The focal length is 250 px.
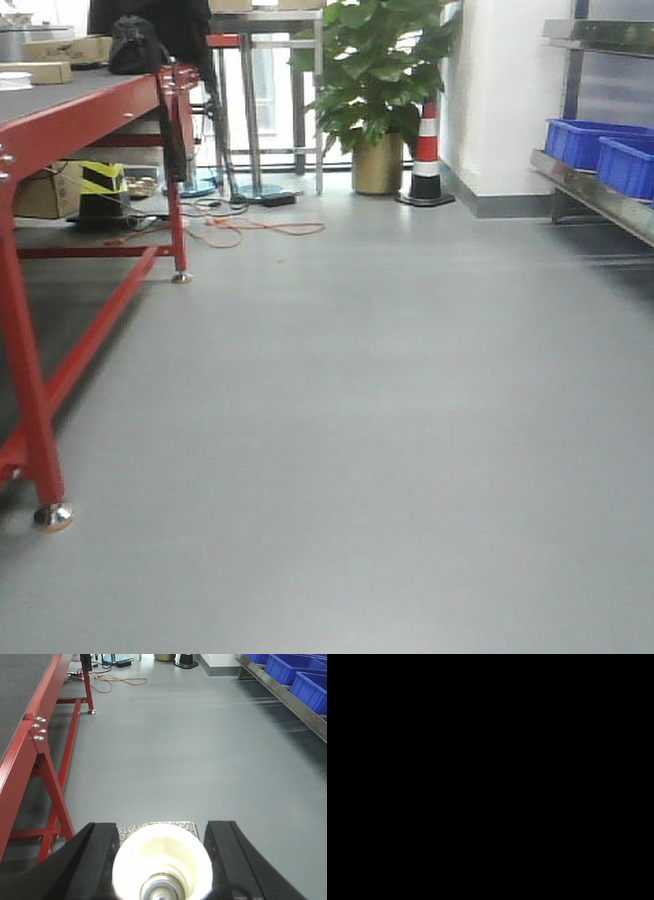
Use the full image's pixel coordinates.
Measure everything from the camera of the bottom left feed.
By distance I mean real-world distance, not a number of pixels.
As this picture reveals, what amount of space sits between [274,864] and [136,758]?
1.062m

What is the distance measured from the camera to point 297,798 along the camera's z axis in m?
1.611

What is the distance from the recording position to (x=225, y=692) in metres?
2.669

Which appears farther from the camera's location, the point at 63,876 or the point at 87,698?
the point at 87,698

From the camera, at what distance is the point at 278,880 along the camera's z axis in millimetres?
83

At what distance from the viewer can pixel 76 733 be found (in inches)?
77.85

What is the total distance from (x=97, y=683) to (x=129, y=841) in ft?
8.957

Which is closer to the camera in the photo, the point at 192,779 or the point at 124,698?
the point at 192,779

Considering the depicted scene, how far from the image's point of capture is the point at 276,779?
1.728m

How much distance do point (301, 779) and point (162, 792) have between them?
3.220 ft

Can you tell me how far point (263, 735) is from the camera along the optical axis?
6.912ft

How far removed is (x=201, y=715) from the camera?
2298mm

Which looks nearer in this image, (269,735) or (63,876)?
(63,876)

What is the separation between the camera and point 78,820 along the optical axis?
138.3 cm

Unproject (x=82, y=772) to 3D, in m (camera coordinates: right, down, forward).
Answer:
(-0.496, 0.051, 1.663)

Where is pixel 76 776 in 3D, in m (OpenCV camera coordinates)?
(-0.523, 0.077, 1.631)

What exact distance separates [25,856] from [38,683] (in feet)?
2.649
